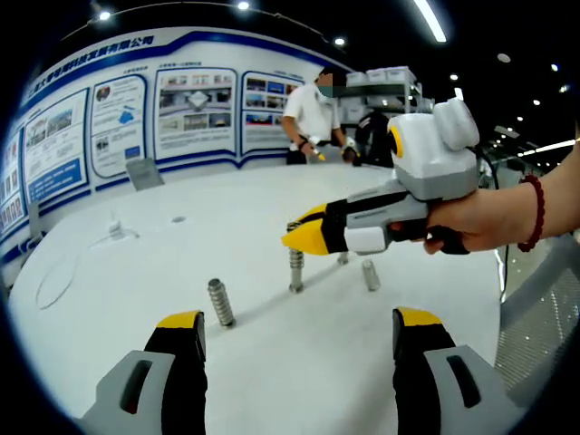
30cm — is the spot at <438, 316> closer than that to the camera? yes
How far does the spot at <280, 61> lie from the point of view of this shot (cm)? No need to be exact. Close to 193cm.
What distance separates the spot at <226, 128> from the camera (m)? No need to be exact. It's 1.93m away.
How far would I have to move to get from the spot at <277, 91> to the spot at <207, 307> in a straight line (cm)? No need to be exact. That's roughly 266cm.
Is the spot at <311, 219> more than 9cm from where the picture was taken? yes
